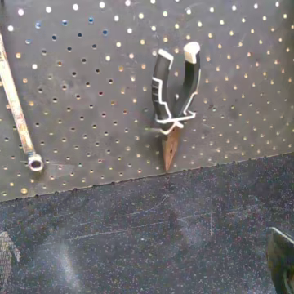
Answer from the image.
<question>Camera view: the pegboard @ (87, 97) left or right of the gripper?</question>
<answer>Left</answer>
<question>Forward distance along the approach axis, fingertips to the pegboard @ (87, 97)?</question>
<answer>Approximately 237 mm</answer>
